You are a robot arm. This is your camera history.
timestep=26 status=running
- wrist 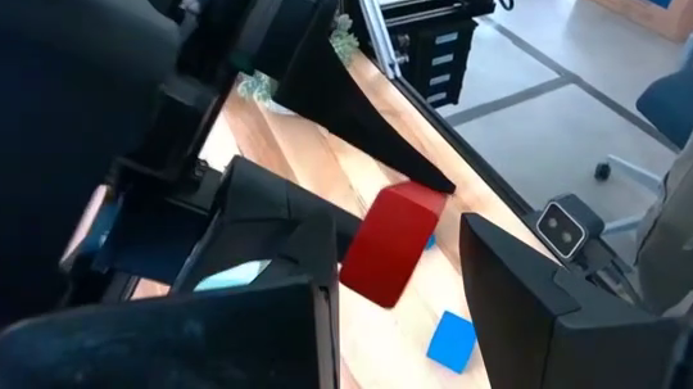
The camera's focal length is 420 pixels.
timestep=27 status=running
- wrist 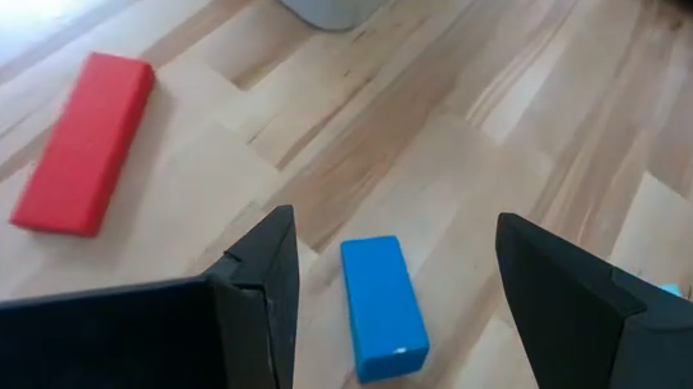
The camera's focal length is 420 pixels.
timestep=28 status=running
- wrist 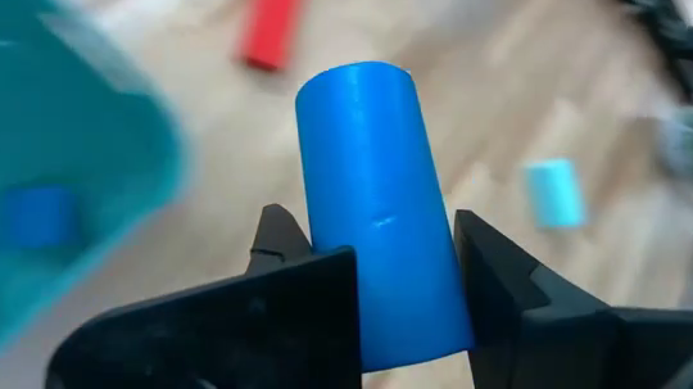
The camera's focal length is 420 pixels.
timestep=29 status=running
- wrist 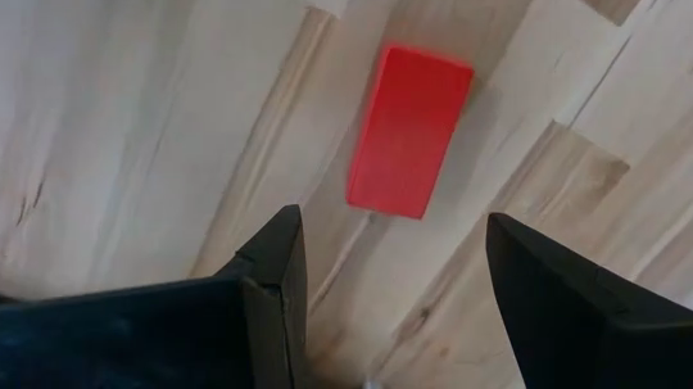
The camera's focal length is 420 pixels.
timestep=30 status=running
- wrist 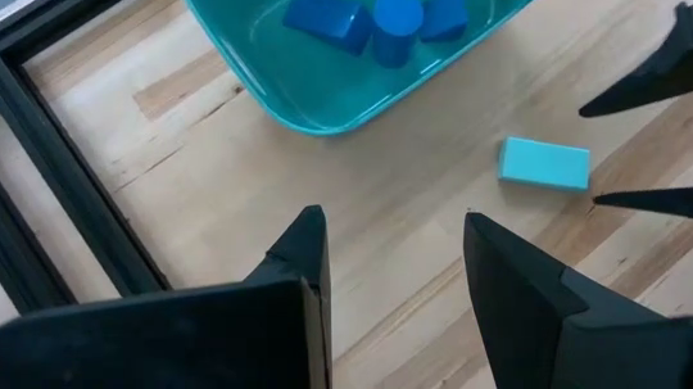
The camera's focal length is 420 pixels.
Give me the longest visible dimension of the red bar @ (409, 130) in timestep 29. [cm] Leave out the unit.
6.2

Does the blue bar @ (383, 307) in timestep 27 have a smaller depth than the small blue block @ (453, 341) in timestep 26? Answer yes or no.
yes

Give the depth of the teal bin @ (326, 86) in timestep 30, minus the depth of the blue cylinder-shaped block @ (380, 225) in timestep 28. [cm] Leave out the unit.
22.6

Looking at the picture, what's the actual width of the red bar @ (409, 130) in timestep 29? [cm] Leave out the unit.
3.1

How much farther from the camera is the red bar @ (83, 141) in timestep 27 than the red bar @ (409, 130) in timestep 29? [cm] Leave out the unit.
4.4

